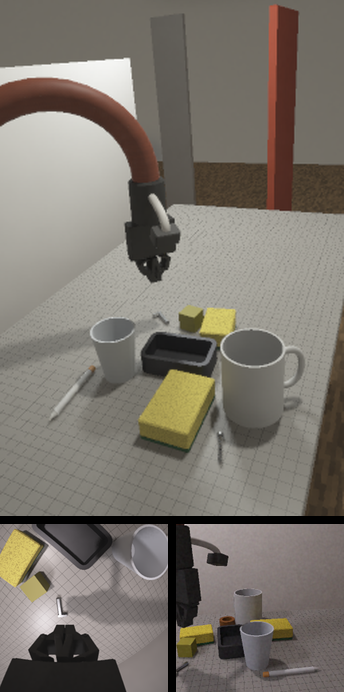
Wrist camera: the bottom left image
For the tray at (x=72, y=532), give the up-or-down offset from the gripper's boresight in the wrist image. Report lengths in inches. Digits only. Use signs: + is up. +5.1
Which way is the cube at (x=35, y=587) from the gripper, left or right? left
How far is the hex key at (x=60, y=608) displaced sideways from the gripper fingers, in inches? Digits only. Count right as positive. -0.6
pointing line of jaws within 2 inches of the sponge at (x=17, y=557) no
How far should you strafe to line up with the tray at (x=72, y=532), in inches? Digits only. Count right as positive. +0.4
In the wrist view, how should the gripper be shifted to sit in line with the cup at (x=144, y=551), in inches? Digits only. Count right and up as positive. [+5.4, +4.0]
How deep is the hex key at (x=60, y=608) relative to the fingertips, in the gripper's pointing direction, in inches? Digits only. 3.9
